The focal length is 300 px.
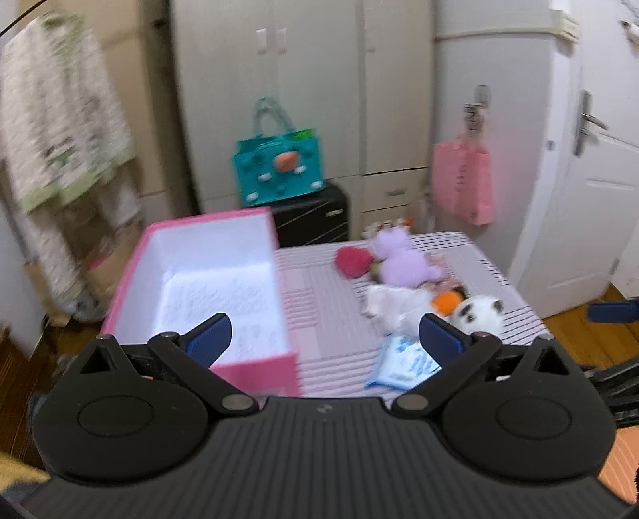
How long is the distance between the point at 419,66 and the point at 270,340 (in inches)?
48.93

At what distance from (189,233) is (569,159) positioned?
107.2 cm

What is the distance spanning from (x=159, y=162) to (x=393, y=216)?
3.689ft

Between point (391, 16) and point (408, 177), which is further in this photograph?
point (408, 177)

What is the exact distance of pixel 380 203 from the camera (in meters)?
1.395

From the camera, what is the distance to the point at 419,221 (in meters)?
1.377

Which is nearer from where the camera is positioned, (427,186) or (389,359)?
(389,359)

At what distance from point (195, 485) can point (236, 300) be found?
1.393ft

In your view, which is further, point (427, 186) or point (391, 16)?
point (427, 186)

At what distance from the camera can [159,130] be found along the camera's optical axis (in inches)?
41.78

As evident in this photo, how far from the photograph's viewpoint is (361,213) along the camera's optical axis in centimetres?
139.8

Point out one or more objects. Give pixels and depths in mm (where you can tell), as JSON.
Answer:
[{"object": "white door", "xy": [591, 180]}, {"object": "pink open box", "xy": [208, 280], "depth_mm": 479}, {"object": "striped table", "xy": [320, 304], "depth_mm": 442}]

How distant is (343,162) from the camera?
122.7 cm

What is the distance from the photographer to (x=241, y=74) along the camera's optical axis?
922mm

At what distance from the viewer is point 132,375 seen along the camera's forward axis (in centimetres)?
6.3

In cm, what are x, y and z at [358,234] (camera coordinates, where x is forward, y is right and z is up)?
(145.3, 17.4, 6.0)

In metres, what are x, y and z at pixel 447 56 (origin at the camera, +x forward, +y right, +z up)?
(1.012, 0.542, 0.819)

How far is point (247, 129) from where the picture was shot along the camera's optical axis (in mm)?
1036
